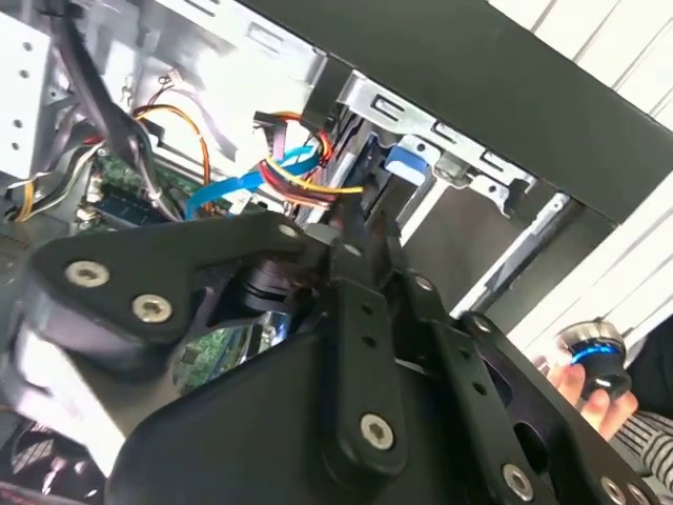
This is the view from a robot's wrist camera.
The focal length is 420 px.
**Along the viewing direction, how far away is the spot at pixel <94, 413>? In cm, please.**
About 6.2 cm

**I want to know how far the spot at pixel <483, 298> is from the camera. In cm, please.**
About 18.9 cm

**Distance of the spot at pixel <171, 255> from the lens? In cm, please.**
About 8.2 cm

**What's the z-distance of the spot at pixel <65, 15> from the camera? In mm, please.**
About 163 mm

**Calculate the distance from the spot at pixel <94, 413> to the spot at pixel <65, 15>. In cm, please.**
About 17.0 cm

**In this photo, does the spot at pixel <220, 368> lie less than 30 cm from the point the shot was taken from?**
No

